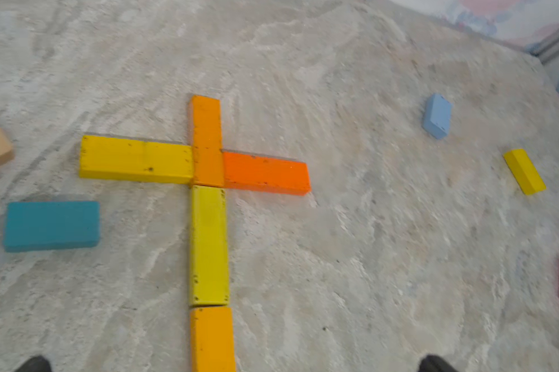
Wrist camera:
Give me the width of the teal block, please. 31mm
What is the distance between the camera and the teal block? 260mm
